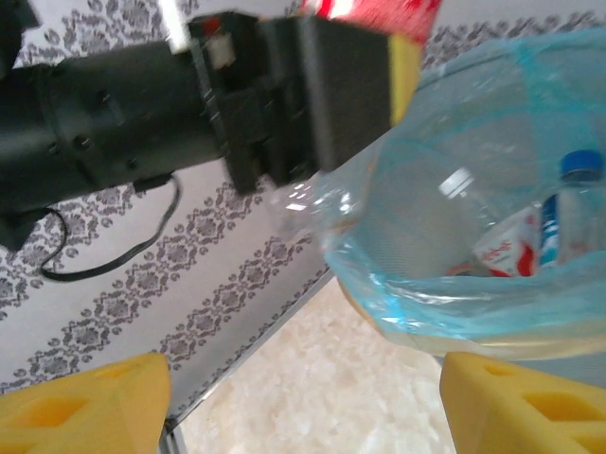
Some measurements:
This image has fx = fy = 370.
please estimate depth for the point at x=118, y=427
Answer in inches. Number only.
2.7

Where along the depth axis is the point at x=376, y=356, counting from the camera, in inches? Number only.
20.3

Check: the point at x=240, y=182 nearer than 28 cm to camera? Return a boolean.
True

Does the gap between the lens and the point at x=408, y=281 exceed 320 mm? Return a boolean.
False

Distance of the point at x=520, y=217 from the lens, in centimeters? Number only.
35.6

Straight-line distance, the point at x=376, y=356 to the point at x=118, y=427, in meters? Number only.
0.487

